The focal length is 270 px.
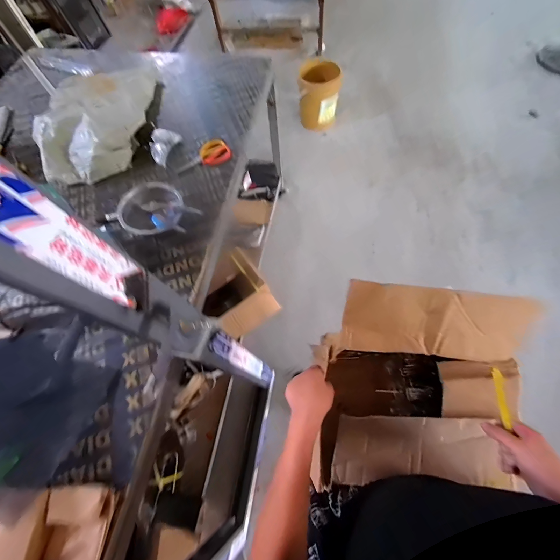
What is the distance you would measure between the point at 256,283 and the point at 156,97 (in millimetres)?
894

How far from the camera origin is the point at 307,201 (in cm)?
204.7

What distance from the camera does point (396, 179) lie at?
6.207 feet

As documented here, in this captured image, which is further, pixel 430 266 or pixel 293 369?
pixel 430 266

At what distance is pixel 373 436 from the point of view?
0.495 m

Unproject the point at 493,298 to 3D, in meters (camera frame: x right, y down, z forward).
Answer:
(0.381, 0.033, 0.485)

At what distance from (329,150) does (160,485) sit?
2.144m

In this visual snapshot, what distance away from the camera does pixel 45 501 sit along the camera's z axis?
0.525 metres

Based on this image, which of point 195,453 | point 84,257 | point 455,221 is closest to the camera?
point 84,257

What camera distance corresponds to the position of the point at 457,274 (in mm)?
1742

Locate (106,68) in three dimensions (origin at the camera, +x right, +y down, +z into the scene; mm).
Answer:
(-774, -942, 1211)

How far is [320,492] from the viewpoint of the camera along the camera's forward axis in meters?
0.506

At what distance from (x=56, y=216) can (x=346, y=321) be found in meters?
0.452

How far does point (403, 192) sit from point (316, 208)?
0.608 metres

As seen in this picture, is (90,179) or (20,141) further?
(20,141)

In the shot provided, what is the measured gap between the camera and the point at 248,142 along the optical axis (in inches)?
64.83

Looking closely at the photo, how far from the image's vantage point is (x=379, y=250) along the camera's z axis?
1.955 m

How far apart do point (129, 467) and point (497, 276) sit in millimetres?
2155

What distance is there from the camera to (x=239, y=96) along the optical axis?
3.681 ft

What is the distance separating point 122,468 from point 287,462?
0.396 m

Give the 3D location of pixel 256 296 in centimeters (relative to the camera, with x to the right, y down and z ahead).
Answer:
(-11.8, 8.3, 135.8)

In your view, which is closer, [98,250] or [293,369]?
[98,250]

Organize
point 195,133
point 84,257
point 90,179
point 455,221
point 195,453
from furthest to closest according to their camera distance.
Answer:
1. point 455,221
2. point 195,453
3. point 195,133
4. point 90,179
5. point 84,257
